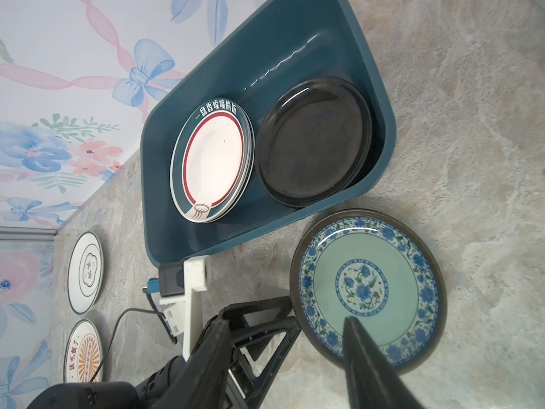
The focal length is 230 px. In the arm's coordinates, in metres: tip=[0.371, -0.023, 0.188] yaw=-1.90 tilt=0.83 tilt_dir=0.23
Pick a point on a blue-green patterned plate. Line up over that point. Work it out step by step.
Blue-green patterned plate: pixel (364, 270)
Going straight down, the gripper lands at: (369, 288)
Offset right in the image ≈ -0.005 m
Offset up in the image ≈ 0.017 m
Image right, in the arm's axes = (cos(yaw), sin(yaw)) = (cos(-1.90), sin(-1.90)) = (-0.323, -0.946)
Image up, in the arm's axes = (-sin(yaw), cos(yaw)) = (0.946, -0.323)
Move = offset right × image right + offset up × image up = -0.005 × (-0.323, -0.946) + 0.017 × (0.946, -0.323) = (0.018, -0.001) m
Goal = tip + move = (0.371, -0.023) + (0.018, -0.001) = (0.389, -0.024) m
Length of the move = √(0.018² + (-0.001)²) = 0.018 m
Lined up before moving (within 0.02 m)? 0.018 < 0.02, so yes
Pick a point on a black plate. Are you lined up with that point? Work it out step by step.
Black plate: pixel (314, 138)
Going straight down, the gripper lands at: (369, 288)
Offset right in the image ≈ -0.049 m
Offset up in the image ≈ 0.162 m
Image right, in the arm's axes = (cos(yaw), sin(yaw)) = (cos(-1.90), sin(-1.90)) = (-0.323, -0.946)
Image up, in the arm's axes = (-sin(yaw), cos(yaw)) = (0.946, -0.323)
Move = offset right × image right + offset up × image up = -0.049 × (-0.323, -0.946) + 0.162 × (0.946, -0.323) = (0.169, -0.006) m
Goal = tip + move = (0.371, -0.023) + (0.169, -0.006) = (0.540, -0.029) m
Length of the move = √(0.169² + (-0.006)²) = 0.169 m
Lined up (within 0.02 m)? 0.169 ≥ 0.02, so no
